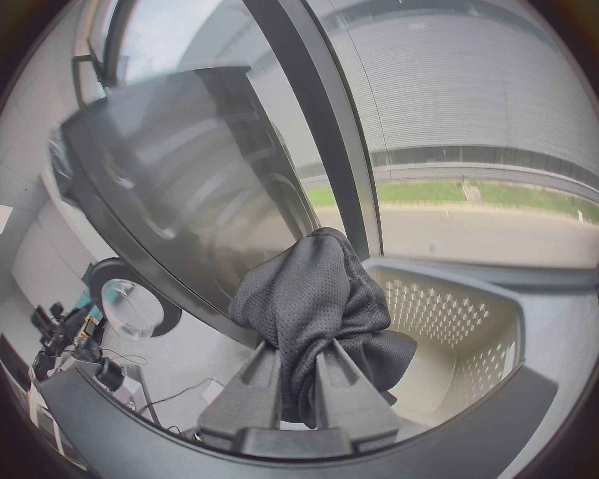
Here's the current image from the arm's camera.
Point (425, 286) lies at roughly 25.3 cm from the camera.
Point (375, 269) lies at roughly 30.1 cm from the camera.
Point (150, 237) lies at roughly 15.8 cm from the camera.
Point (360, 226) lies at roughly 36.8 cm from the camera.
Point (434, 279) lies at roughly 23.4 cm from the camera.
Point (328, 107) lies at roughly 22.7 cm from the camera.
